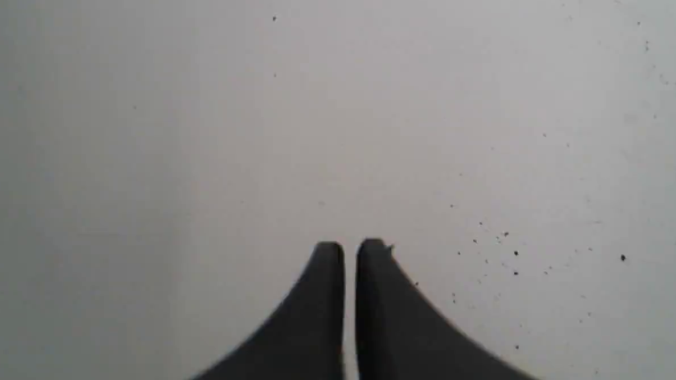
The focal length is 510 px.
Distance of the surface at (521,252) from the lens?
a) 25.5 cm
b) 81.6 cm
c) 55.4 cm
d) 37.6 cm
a
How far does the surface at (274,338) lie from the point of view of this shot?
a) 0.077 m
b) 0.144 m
a
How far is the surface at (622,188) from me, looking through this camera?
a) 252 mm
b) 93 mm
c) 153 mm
a
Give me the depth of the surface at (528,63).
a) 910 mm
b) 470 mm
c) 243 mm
c
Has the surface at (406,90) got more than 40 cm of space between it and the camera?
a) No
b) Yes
a
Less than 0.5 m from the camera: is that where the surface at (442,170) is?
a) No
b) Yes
b
